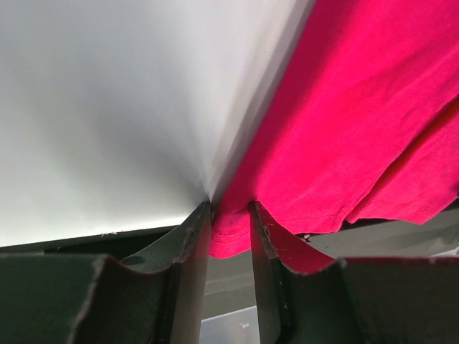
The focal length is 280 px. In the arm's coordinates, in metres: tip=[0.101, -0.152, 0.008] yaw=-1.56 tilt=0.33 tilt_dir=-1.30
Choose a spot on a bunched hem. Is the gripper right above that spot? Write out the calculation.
Bunched hem: at (231, 236)
Spot straight below the gripper: (227, 204)
Offset right in the picture ≈ -0.001 m
Offset up in the picture ≈ -0.021 m
Picture right, in the arm's axes = (cos(yaw), sin(yaw)) = (cos(-1.56), sin(-1.56)) = (0.011, -1.000)
Picture up, in the arm's axes = (-sin(yaw), cos(yaw)) = (1.000, 0.011)
Move = offset right × picture right + offset up × picture up = -0.001 × (0.011, -1.000) + (-0.021) × (1.000, 0.011) = (-0.021, 0.001) m
Target = tip + move = (0.101, -0.152) + (-0.021, 0.001) = (0.080, -0.151) m
Distance to move = √((-0.021)² + 0.001²) = 0.021 m
Lined up (within 0.02 m)? 0.021 ≥ 0.02, so no
